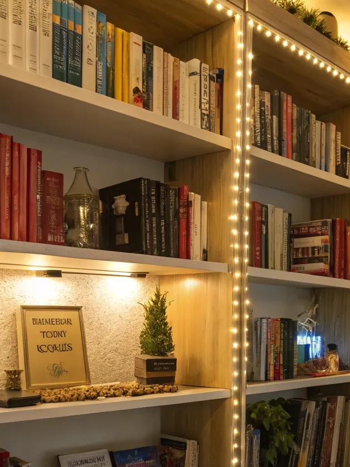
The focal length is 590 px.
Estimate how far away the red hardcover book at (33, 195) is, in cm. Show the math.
Endpoints: (34, 148), (33, 242)
Actual span ~ 23.3 cm
Apparent span = sqrt((34 - 33)**2 + (242 - 148)**2) = 94 px
Distance from the camera = focal length * actual span / apparent span = 590 * 23.3 / 94 = 146.2 cm
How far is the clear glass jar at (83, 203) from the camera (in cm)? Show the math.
Endpoints: (81, 166), (81, 248)
Actual span ~ 22.5 cm
Apparent span = 248 - 166 = 82 px
Distance from the camera = focal length * actual span / apparent span = 590 * 22.5 / 82 = 161.9 cm
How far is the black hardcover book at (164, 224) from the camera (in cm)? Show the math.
Endpoints: (163, 183), (164, 256)
Actual span ~ 22.2 cm
Apparent span = sqrt((164 - 163)**2 + (256 - 183)**2) = 73 px
Distance from the camera = focal length * actual span / apparent span = 590 * 22.2 / 73 = 179.4 cm
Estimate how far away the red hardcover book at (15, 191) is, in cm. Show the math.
Endpoints: (15, 141), (15, 240)
Actual span ~ 23.8 cm
Apparent span = 240 - 141 = 99 px
Distance from the camera = focal length * actual span / apparent span = 590 * 23.8 / 99 = 141.8 cm
